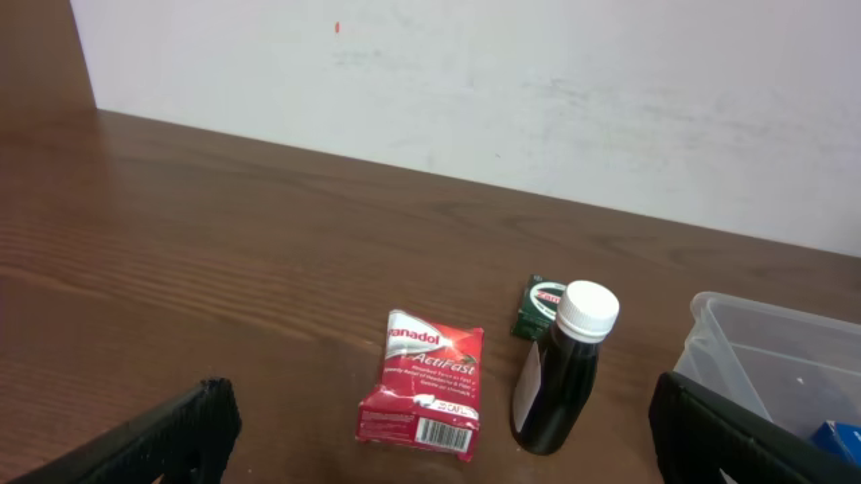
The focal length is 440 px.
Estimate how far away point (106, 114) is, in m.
0.628
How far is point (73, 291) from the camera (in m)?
0.332
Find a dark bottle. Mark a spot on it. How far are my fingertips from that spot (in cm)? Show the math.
Where the fingertips would meet: at (430, 398), depth: about 9.5 cm
Dark bottle: at (557, 375), depth: about 24.0 cm
Ahead = object depth - fingertip depth = 24.0 - 9.5 = 14.5 cm
Right of the fingertips: about 6.9 cm
Down from the fingertips: about 3.9 cm
Distance = sqrt(ahead^2 + right^2 + down^2) = sqrt(14.5^2 + 6.9^2 + 3.9^2) = 16.5 cm
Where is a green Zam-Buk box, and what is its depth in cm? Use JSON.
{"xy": [542, 295], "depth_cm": 37.1}
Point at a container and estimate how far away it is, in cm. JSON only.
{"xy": [772, 355], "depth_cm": 28.6}
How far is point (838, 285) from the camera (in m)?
0.532
